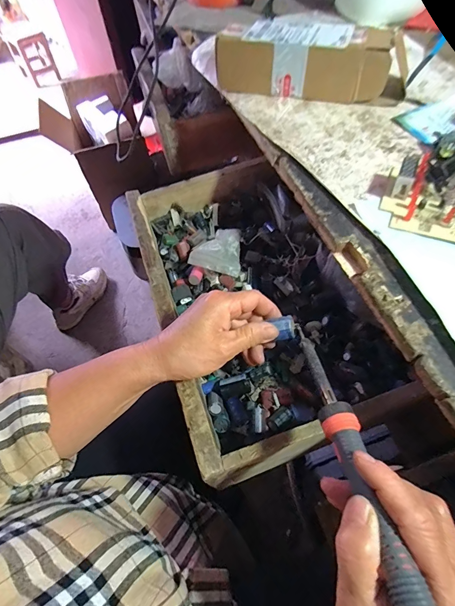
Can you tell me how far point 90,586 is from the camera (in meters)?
0.23

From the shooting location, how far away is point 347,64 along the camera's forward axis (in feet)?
1.32

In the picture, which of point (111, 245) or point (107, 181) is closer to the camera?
point (107, 181)

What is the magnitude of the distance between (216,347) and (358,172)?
0.24 metres

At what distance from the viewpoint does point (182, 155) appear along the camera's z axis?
636mm

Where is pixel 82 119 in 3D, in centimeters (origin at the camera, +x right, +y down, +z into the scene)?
(-52.2, -66.0, 121.5)

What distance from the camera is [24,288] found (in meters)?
0.98

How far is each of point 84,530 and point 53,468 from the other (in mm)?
60

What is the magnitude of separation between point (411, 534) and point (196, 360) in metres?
0.18

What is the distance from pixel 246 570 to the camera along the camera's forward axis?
1.638 feet

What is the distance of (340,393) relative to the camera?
1.248ft

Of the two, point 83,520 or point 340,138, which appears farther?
point 340,138

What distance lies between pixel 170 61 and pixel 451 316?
0.63m

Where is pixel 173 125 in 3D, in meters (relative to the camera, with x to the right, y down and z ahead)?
(-0.094, -0.308, 0.587)

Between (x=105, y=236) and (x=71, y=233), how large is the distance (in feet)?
0.51

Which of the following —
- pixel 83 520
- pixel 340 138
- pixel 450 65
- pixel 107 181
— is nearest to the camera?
pixel 83 520

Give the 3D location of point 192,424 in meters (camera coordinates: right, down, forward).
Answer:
(-0.032, 0.113, 0.314)

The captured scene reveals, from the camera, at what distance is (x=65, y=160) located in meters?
1.93

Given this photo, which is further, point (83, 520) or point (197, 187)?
point (197, 187)

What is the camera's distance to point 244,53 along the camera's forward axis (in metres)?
0.43

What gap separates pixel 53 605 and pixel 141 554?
0.285 feet

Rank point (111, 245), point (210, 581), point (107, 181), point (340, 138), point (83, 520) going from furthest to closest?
point (111, 245) > point (107, 181) > point (340, 138) > point (210, 581) > point (83, 520)

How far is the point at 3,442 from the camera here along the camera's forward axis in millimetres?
280
